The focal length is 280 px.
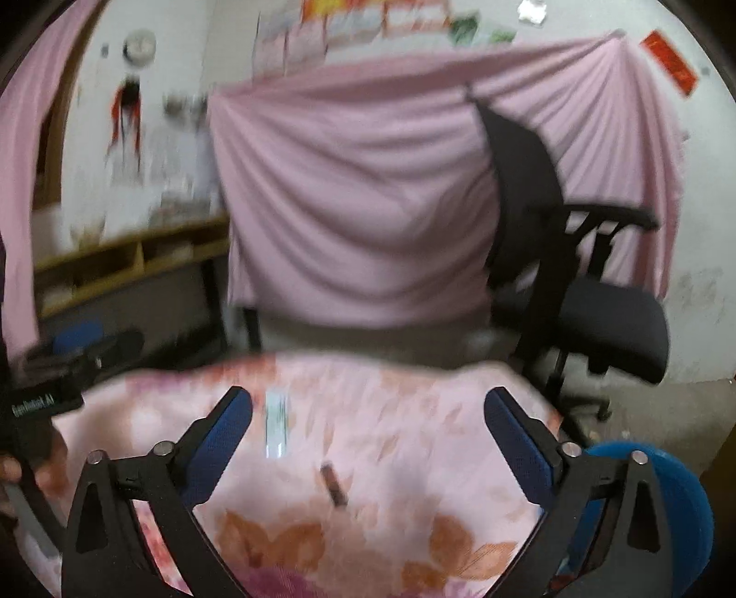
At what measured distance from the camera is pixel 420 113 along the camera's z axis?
0.774 metres

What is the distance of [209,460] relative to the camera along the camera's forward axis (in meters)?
0.070

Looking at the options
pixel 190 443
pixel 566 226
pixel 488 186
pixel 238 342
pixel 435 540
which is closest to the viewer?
pixel 190 443

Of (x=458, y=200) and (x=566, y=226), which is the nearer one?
(x=566, y=226)

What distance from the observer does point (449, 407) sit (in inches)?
9.03

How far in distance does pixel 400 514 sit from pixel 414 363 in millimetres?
1029

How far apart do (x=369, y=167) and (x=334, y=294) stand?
484 millimetres

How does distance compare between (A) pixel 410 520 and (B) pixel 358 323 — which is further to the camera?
(B) pixel 358 323

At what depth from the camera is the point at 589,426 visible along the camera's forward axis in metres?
0.695

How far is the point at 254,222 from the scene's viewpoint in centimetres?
106.7

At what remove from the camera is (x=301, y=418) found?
0.806 feet

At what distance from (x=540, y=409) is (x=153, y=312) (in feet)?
4.848

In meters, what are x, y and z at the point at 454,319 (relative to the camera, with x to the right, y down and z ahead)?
(0.319, 0.048, 0.982)

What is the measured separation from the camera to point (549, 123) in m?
0.639

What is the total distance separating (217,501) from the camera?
0.489 ft

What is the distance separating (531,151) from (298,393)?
0.746 m

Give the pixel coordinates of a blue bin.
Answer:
[681,506]

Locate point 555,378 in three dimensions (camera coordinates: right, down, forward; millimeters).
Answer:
(519, 197, 626)
